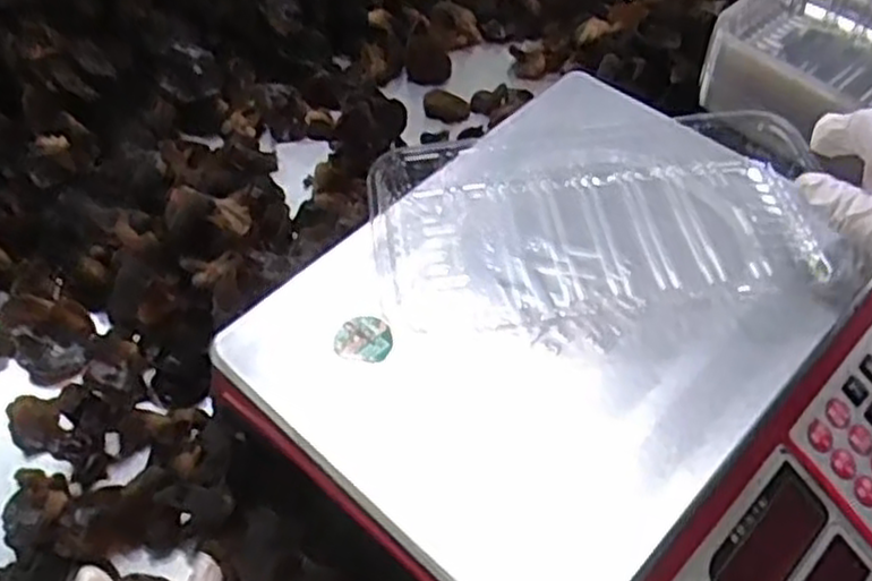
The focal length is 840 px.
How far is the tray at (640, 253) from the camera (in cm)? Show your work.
Opposite edges: (388, 287), (842, 241)
Physical span: about 24.2 cm
Span in the image = sqrt((842 - 388)^2 + (287 - 241)^2) = 456 px
Depth = focal length * physical span / span in the image = 840 * 24.2 / 456 = 44.6 cm
